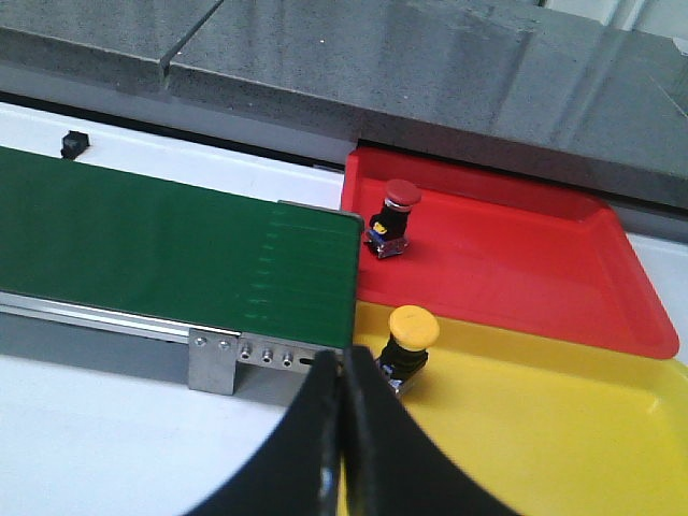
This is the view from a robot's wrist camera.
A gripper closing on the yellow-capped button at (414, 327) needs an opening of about 4 cm.
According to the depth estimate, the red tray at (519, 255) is 59 cm from the camera.
